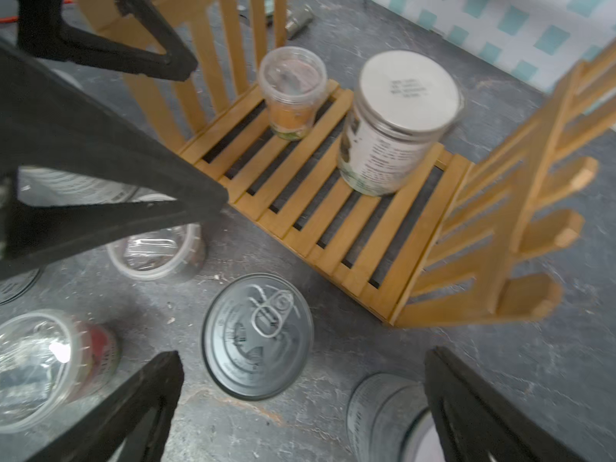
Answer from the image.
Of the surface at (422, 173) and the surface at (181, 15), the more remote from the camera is the surface at (422, 173).
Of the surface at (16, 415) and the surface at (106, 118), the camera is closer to the surface at (106, 118).
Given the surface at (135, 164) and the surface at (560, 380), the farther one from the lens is the surface at (560, 380).
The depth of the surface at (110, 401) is 0.069 metres.
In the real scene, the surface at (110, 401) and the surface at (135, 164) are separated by 0.062 metres, point to point.
